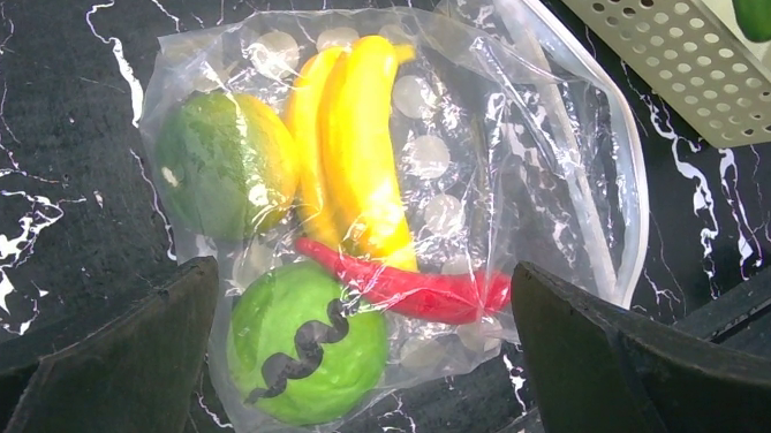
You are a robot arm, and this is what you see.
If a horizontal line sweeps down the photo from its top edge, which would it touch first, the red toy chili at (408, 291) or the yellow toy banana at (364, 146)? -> the yellow toy banana
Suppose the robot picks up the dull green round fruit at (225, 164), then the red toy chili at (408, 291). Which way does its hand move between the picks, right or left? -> right
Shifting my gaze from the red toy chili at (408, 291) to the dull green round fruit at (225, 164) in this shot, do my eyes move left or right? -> left
